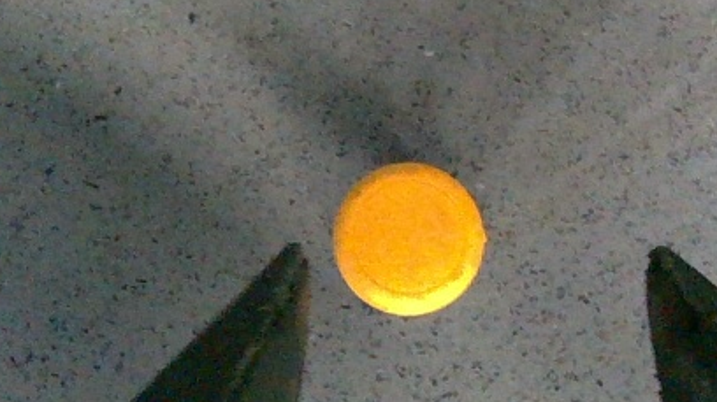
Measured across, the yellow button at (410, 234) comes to 3.9 centimeters.
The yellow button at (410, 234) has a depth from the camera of 17.8 centimeters.
